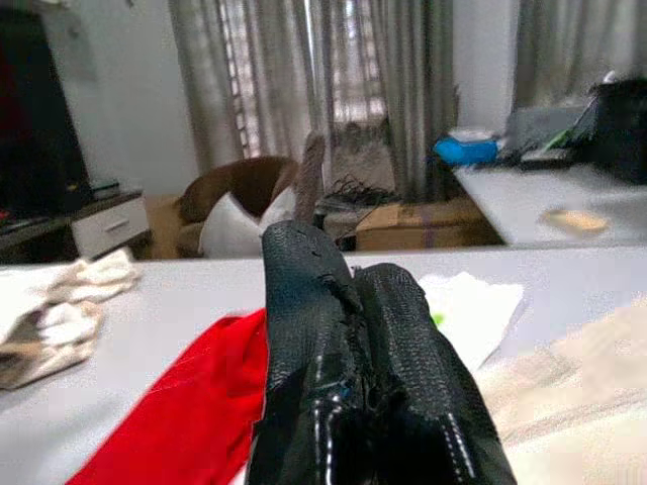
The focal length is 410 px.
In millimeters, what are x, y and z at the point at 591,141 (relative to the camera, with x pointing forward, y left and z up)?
(1037, -678, 244)

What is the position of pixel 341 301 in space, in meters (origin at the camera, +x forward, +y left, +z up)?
(0.069, -0.003, -0.011)

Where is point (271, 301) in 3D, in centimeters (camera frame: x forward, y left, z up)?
(7.6, 1.0, -1.2)

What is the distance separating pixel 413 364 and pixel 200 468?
0.736 ft

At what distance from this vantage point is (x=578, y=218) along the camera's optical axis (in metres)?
0.696

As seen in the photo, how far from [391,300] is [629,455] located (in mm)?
198

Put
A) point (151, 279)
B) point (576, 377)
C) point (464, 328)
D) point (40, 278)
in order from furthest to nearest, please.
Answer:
1. point (151, 279)
2. point (40, 278)
3. point (464, 328)
4. point (576, 377)

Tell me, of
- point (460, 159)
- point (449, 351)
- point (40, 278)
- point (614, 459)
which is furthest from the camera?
point (460, 159)

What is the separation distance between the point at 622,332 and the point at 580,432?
162 millimetres

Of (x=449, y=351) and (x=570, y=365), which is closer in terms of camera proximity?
(x=449, y=351)

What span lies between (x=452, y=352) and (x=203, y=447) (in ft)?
0.721

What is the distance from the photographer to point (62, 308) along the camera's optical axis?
557 millimetres

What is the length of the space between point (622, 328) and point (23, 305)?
0.650m

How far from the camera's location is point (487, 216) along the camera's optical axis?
0.801m

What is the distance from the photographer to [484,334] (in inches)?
16.78

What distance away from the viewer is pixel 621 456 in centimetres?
19.2

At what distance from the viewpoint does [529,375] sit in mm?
304

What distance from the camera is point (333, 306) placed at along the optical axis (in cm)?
6.8

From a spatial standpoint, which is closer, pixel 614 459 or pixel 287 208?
pixel 614 459

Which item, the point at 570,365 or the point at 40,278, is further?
the point at 40,278

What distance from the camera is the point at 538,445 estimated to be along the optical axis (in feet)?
0.678

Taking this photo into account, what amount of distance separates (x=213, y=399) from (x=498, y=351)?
28.6 cm

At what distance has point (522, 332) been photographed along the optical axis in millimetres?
427
